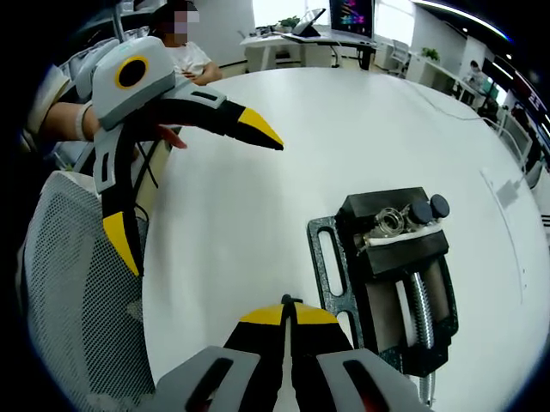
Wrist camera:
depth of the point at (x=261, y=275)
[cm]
Maybe 14.7 cm.
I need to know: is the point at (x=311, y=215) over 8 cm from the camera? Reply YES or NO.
YES.
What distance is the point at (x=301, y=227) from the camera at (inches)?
Maybe 6.5 in.
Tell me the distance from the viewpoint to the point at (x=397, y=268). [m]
The depth is 0.100 m.
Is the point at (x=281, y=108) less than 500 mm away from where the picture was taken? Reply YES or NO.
YES.
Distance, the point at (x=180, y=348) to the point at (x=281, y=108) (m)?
Best guess: 0.355 m.
